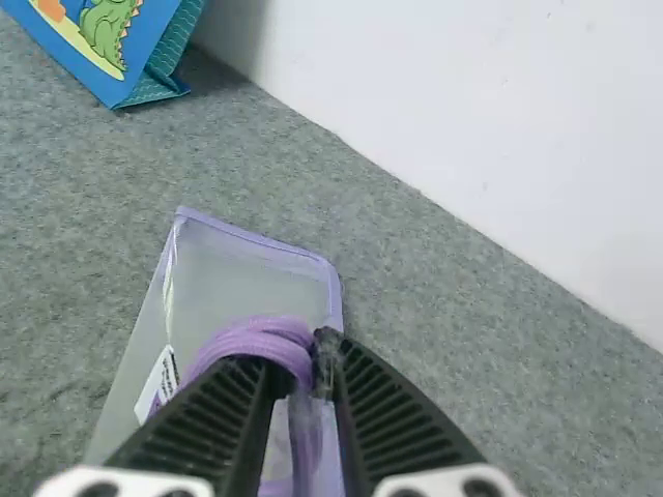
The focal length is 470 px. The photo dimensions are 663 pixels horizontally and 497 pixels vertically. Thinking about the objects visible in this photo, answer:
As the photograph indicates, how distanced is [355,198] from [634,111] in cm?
22.2

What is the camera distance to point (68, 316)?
29.0 centimetres

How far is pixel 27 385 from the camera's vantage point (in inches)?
10.15

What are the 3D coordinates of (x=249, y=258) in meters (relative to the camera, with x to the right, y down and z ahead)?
(-0.070, 0.007, 0.354)

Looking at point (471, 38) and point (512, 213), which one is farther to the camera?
point (512, 213)

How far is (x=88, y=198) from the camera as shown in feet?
1.166

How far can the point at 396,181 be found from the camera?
462 millimetres

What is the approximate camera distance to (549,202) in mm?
391

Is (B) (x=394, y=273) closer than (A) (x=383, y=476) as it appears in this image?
No

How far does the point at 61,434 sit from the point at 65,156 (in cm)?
22.9

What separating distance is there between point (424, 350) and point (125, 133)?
1.031 feet

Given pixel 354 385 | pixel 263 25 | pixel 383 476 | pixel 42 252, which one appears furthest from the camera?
pixel 263 25

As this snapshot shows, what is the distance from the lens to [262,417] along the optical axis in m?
0.103

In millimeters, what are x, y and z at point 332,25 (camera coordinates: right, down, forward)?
(-9, -204, 428)

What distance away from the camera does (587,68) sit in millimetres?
328

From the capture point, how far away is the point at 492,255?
42.3cm

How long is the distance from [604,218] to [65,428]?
0.394 m

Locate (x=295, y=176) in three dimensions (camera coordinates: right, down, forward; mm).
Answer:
(-42, -67, 429)

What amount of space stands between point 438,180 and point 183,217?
0.760ft

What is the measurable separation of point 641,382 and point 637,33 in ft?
0.838

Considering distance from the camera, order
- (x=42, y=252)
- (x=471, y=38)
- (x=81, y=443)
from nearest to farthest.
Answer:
(x=81, y=443)
(x=42, y=252)
(x=471, y=38)

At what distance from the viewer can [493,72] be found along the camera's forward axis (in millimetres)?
366

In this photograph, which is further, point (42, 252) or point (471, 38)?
point (471, 38)
